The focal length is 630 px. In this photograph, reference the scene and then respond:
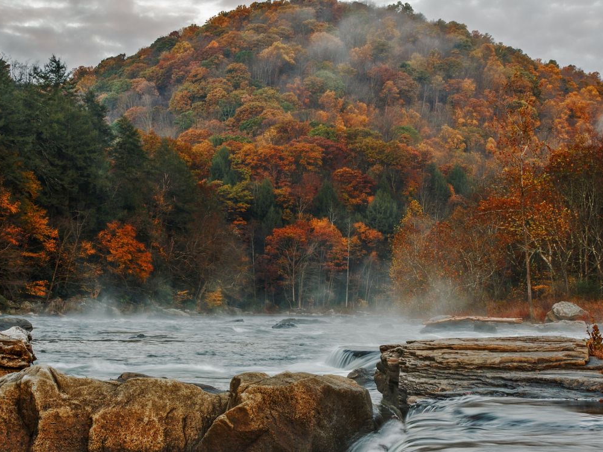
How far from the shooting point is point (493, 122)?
33534 mm

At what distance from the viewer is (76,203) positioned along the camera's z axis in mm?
59913

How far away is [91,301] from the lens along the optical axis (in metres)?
53.7

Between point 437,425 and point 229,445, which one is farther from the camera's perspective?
point 437,425

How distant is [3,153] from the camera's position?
1965 inches

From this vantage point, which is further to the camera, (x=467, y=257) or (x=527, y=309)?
(x=467, y=257)

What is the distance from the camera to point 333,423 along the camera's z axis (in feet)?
26.6

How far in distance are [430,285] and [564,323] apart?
20390mm

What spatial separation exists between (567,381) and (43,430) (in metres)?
7.95

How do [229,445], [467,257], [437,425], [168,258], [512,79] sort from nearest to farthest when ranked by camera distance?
1. [229,445]
2. [437,425]
3. [512,79]
4. [467,257]
5. [168,258]

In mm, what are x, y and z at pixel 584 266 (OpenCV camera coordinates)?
(18277, 2628, 40743)

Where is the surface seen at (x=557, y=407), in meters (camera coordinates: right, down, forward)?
(3.82, 2.71, 9.42)

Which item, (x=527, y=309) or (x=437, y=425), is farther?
(x=527, y=309)

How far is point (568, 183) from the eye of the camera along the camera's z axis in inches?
1620

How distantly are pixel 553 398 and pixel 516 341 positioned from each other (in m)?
2.69

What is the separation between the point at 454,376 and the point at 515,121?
1001 inches

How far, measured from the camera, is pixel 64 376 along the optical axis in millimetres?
7824

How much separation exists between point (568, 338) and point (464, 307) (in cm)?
3289

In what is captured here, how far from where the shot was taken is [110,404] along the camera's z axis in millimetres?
7544

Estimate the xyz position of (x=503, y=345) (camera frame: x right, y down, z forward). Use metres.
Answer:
(3.87, 2.28, 12.12)

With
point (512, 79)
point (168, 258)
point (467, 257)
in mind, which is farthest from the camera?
point (168, 258)

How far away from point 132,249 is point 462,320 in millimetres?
36128

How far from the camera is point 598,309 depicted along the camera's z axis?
3271 cm
